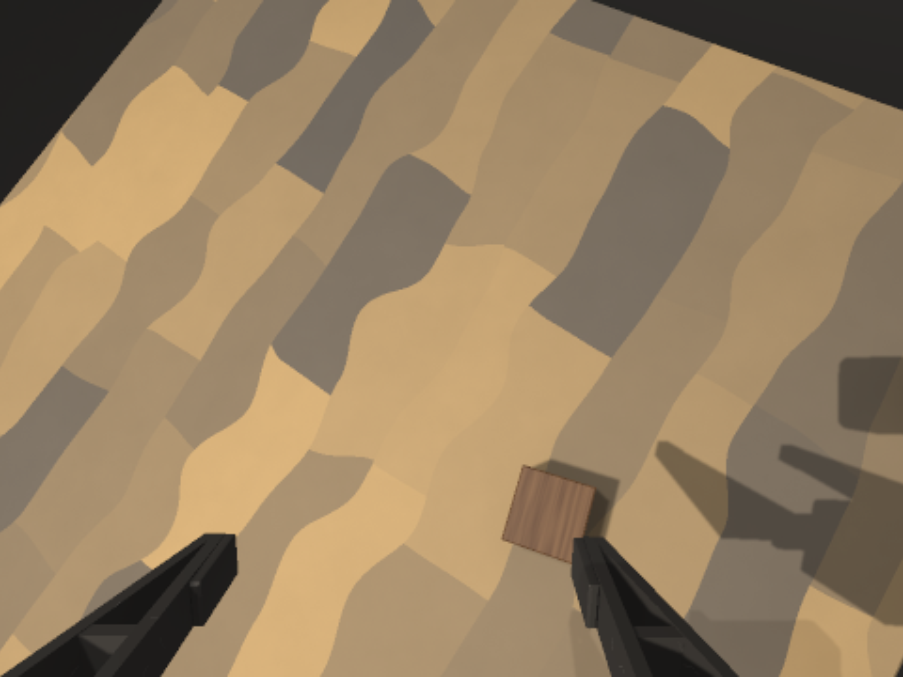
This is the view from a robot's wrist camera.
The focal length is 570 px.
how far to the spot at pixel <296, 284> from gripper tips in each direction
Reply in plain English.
5.0 inches to the left, 0.3 inches up and 14.4 inches forward in the gripper frame.
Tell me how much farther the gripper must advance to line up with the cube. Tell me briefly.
The cube: 8.3 inches.
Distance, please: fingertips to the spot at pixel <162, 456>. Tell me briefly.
Something like 16.2 inches.
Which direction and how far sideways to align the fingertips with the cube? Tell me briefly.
2.3 inches to the right, roughly.
